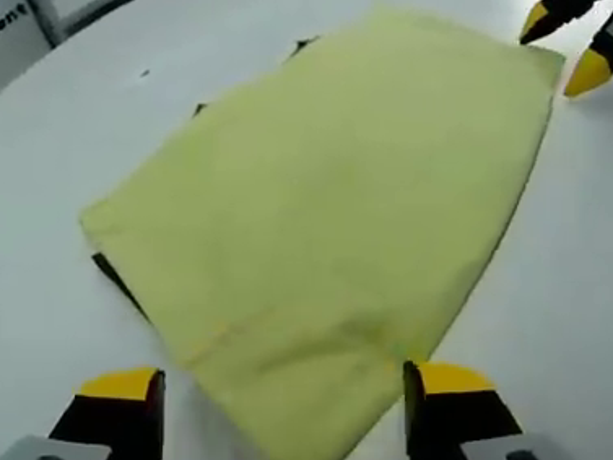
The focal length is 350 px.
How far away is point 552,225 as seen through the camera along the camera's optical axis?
0.491ft

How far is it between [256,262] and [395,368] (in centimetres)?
7.8

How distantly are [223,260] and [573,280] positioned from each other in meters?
0.173

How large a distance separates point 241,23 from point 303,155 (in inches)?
11.11

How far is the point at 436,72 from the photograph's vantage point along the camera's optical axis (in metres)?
0.235

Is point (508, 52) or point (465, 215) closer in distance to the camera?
point (465, 215)

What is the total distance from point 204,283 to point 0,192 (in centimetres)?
29.6

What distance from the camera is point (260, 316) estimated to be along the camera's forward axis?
142mm

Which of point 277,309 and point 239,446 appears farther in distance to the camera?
point 277,309

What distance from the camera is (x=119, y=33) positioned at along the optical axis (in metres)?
0.486

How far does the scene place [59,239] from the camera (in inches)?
7.77

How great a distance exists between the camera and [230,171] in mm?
199

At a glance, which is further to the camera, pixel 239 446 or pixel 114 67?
pixel 114 67

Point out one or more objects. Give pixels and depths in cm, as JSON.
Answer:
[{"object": "dark template", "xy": [109, 278], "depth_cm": 17.3}, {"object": "yellow garment", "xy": [332, 212], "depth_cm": 17.1}]

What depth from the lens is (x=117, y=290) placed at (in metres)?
0.168

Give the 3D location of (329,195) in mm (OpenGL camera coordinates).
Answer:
(12, 18, -177)

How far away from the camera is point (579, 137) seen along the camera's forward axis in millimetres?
181

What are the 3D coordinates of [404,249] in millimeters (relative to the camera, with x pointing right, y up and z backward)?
(45, -9, -155)
